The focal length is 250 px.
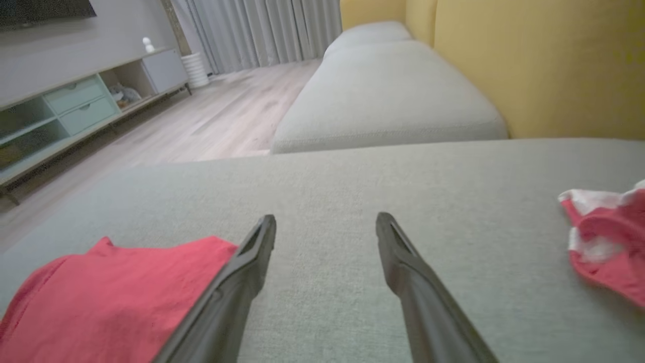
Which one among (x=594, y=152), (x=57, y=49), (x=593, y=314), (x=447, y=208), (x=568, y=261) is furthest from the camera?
(x=57, y=49)

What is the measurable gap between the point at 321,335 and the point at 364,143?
457 millimetres

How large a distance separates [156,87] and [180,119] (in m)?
0.56

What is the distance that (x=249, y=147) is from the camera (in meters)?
1.40

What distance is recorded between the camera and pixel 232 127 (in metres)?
1.71

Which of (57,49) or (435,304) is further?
(57,49)

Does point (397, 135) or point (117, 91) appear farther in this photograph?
point (117, 91)

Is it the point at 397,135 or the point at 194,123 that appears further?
the point at 194,123

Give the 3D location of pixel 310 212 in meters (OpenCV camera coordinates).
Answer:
(-0.015, 0.011, 0.295)

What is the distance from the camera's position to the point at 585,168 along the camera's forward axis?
293mm

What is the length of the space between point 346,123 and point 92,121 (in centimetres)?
212.7

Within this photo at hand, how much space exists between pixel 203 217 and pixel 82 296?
149mm

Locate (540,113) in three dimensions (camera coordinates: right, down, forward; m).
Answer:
(0.419, -0.172, 0.465)

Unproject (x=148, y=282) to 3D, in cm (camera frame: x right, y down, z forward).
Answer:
(-14.1, 6.5, 19.9)

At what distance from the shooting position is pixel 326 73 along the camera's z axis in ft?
3.08

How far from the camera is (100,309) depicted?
7.21 inches

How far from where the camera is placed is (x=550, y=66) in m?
0.42

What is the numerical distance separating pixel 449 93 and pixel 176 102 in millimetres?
2851

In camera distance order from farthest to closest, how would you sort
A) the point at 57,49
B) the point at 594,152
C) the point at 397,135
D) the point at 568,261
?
the point at 57,49
the point at 397,135
the point at 594,152
the point at 568,261

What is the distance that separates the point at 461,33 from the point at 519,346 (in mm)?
1043

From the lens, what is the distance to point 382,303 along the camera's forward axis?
0.653 feet

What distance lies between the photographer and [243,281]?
74 mm

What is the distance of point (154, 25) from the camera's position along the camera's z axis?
2590 mm
